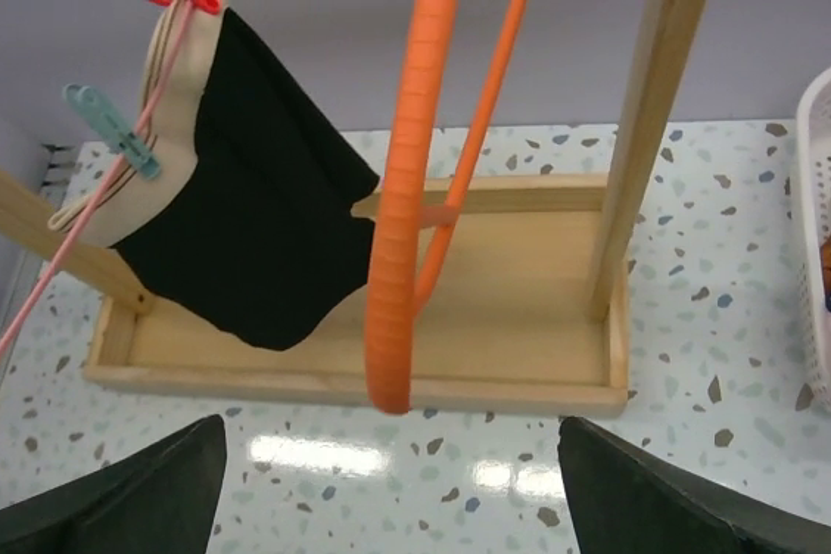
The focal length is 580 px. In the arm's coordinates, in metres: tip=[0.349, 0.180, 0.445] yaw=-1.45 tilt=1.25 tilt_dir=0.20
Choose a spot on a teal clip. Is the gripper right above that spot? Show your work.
Teal clip: at (84, 99)
Where the gripper would land: (502, 543)
Gap right in the picture ≈ -0.162 m
Gap up in the picture ≈ 0.183 m
Picture right, in the arm's axes = (cos(yaw), sin(yaw)) = (cos(-1.45), sin(-1.45)) = (0.121, -0.993)
Picture up, in the arm's axes = (-sin(yaw), cos(yaw)) = (0.993, 0.121)
Move = gap right × picture right + gap up × picture up = -0.162 × (0.121, -0.993) + 0.183 × (0.993, 0.121) = (0.162, 0.183) m
New position = tip + move = (0.349, 0.180) + (0.162, 0.183) = (0.511, 0.363) m
Distance to move = √(0.162² + 0.183²) = 0.244 m
Lined up (within 0.02 m)? 0.244 ≥ 0.02, so no
